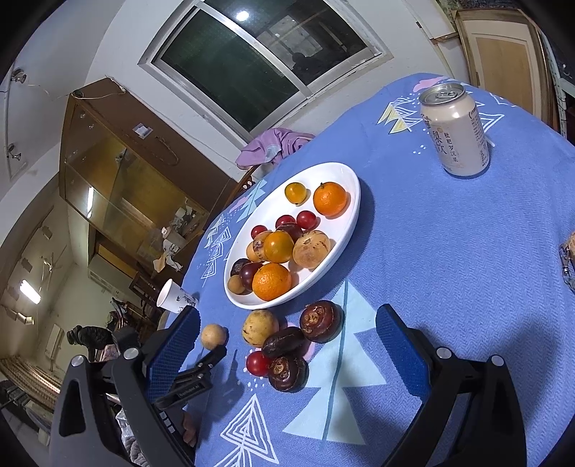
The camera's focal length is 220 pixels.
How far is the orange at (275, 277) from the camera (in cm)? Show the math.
Physical span ≈ 4.8 cm
Edges: (253, 292), (288, 270)
Apparent span = √((288 - 253)² + (292 - 270)²) = 41 px
Depth = focal length · physical span / apparent span = 220 · 4.8 / 41 = 25.8 cm
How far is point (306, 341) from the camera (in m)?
0.216
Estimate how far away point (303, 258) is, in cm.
23.9
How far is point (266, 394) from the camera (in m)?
0.205
